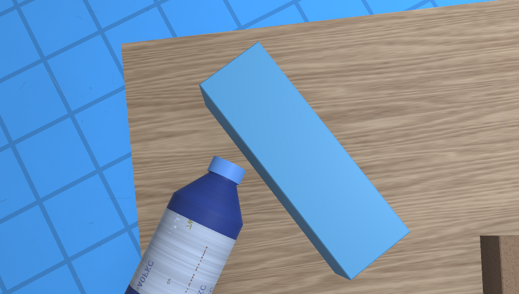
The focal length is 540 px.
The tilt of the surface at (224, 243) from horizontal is 51°.
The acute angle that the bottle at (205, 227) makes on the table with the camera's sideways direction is 65°.
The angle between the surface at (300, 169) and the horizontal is 0°.
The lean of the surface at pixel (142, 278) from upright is 48°.
